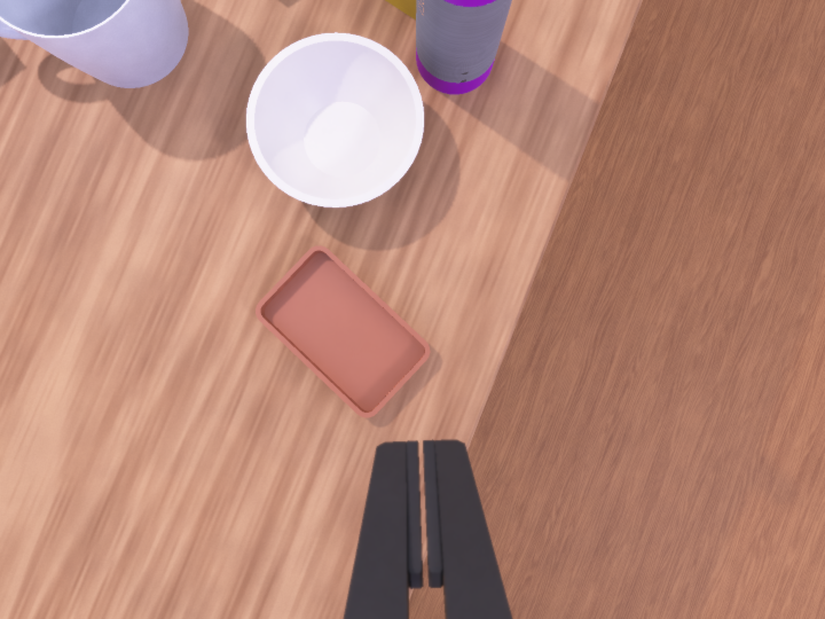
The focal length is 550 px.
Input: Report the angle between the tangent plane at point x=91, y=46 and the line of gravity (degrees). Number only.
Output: 4
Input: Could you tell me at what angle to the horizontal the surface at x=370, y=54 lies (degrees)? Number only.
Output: 69
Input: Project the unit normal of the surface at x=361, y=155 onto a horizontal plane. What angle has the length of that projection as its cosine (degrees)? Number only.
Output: 90
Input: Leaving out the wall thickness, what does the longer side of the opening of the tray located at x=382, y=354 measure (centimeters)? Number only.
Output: 8.5
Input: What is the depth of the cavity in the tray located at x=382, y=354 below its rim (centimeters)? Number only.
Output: 0.8
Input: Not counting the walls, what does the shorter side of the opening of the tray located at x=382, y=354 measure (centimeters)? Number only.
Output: 5.0
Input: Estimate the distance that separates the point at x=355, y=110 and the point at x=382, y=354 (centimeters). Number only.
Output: 14.3
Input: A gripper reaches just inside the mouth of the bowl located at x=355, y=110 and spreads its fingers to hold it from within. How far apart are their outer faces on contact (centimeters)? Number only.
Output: 8.6
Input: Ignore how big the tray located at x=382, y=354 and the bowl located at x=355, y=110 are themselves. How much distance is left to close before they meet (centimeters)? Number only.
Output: 2.4
